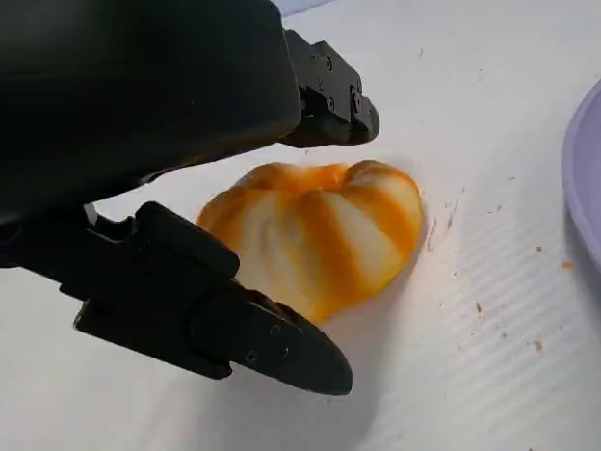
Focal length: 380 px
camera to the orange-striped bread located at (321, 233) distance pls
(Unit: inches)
It's 5.7 in away.
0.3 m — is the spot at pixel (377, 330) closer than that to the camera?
Yes
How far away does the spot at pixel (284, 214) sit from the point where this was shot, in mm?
The depth is 152 mm.
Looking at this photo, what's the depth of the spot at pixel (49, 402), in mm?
Close to 209 mm.
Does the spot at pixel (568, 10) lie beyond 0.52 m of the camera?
No
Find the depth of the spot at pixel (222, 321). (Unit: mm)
Roughly 92 mm from the viewpoint.
